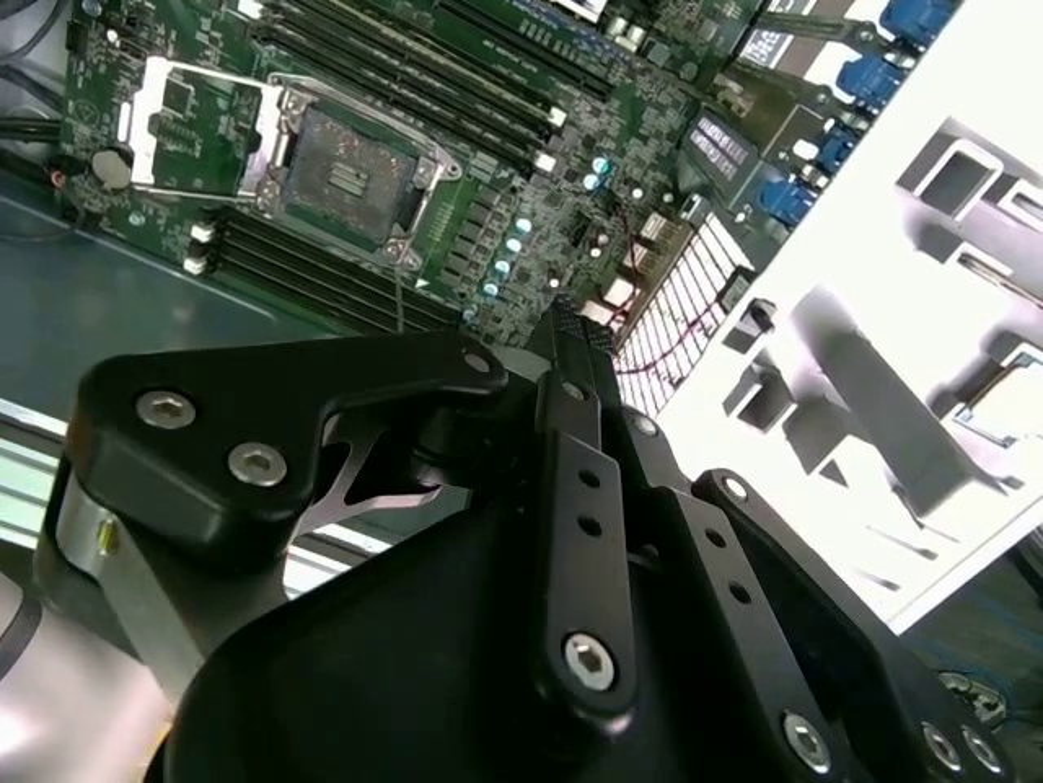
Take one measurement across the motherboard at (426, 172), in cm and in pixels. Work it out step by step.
Actual span ≈ 31.4 cm
Edges: (74, 172), (675, 172)
Span in pixels = 675 - 74 = 601 px
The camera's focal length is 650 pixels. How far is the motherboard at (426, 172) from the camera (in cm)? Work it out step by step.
Depth = focal length × actual span / span in pixels = 650 × 31.4 / 601 = 34.0 cm
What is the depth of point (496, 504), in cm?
9.1
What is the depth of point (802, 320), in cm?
38.6
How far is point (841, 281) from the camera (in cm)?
37.2
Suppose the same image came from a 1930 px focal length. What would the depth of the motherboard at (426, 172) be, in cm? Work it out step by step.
Depth = focal length × actual span / span in pixels = 1930 × 31.4 / 601 = 100.8 cm
